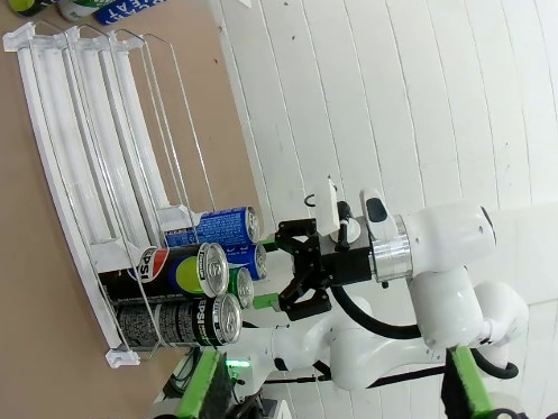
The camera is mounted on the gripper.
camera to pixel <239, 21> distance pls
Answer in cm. 178.7 centimeters
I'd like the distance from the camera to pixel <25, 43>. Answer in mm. 330 millimeters
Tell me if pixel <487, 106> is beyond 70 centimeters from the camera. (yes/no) Yes
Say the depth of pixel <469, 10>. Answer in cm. 156.7 centimeters
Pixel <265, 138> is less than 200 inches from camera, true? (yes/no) Yes
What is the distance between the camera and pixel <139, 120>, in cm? 54.9 centimeters
